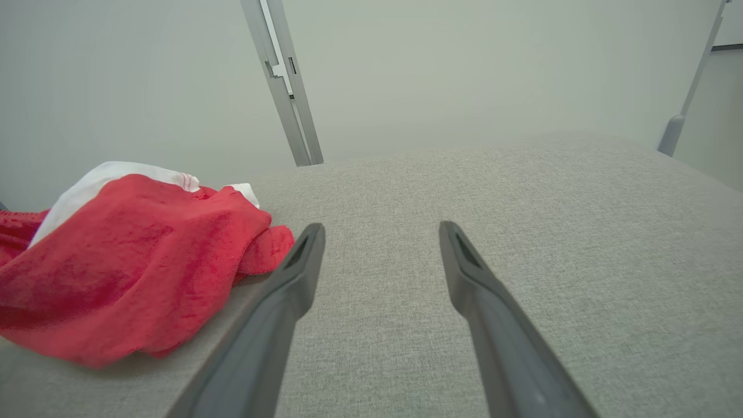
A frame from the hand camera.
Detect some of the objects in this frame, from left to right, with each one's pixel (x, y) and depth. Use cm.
1. red cloth: [144, 263], 18.4 cm
2. gray metal post: [270, 35], 61.1 cm

